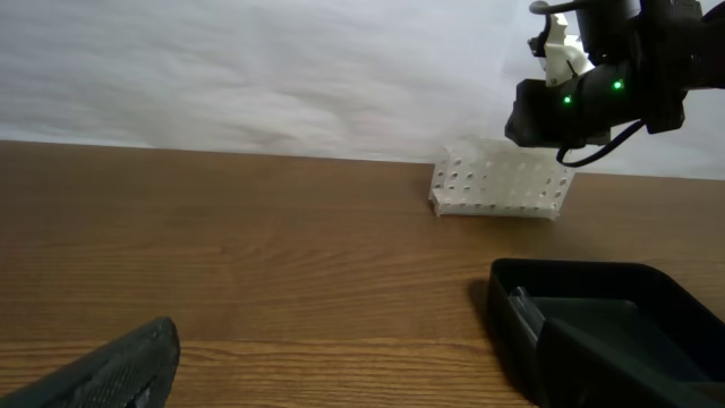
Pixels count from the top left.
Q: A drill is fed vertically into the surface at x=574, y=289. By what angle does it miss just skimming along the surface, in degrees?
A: Roughly 9°
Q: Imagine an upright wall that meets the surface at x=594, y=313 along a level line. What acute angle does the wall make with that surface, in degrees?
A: Roughly 89°
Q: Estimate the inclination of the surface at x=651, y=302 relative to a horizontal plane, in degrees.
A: Roughly 73°
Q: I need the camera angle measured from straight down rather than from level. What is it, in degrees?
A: Roughly 60°
